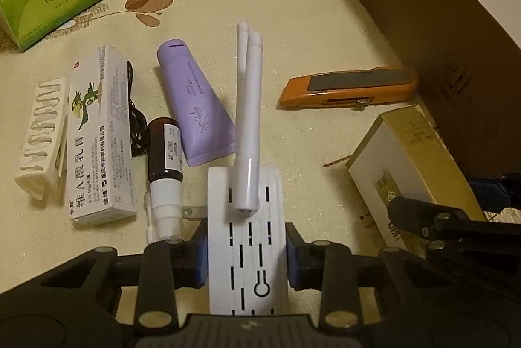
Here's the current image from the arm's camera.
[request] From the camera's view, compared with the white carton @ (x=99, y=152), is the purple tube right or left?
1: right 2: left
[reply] 1
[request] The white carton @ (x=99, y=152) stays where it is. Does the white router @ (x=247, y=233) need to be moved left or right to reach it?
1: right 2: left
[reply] 2
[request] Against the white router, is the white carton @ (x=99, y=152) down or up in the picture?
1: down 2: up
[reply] 2
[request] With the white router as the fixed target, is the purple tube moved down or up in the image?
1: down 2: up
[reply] 1
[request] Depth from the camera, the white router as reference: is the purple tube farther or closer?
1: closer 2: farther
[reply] 2
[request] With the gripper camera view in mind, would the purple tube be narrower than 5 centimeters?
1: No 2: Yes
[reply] 2
